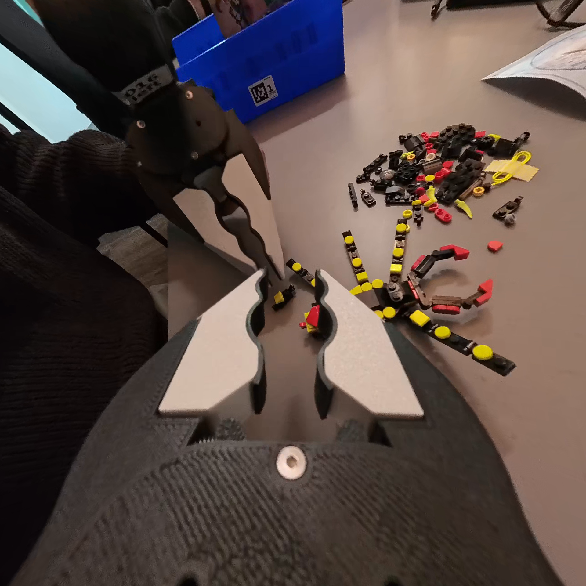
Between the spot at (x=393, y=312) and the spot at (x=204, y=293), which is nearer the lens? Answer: the spot at (x=393, y=312)
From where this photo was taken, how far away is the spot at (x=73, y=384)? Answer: about 19.3 centimeters
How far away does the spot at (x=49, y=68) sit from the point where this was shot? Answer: about 74.5 centimeters
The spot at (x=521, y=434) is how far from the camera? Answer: about 13.4 centimeters
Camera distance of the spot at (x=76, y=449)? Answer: about 17.4 centimeters
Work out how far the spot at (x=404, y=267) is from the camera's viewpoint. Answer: about 20.3 centimeters
